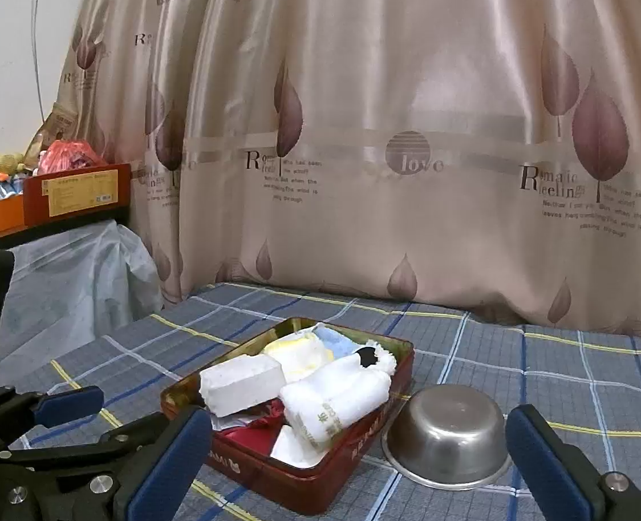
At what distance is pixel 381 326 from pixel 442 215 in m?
0.210

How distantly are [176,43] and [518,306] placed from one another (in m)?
0.913

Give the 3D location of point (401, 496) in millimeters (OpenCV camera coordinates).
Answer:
(60, 182, 223)

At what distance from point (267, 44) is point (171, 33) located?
260 mm

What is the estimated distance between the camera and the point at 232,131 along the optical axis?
0.712m

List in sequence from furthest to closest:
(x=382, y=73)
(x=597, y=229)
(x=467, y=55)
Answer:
(x=382, y=73) > (x=467, y=55) > (x=597, y=229)

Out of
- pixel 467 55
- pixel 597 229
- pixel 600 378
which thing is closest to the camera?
pixel 600 378

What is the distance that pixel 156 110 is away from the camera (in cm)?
69.7

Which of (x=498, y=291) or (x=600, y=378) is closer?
(x=600, y=378)

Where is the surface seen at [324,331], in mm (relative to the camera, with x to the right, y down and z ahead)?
(5, 90, 438)

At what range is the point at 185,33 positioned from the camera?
67.0 cm

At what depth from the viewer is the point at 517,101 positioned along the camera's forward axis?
44.6 cm

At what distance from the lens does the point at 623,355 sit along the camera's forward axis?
0.383 m

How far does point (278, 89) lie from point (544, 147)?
497 millimetres

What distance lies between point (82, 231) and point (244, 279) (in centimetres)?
52.4

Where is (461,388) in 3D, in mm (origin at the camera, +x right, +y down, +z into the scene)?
(135, 122, 303)

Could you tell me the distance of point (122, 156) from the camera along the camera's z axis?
0.954 meters

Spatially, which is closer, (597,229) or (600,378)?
(600,378)

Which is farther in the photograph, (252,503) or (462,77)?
(462,77)

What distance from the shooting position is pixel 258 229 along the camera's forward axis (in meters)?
0.736

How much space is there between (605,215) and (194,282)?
2.702 feet

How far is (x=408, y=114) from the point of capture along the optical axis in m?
0.548

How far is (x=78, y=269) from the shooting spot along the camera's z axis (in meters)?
0.810
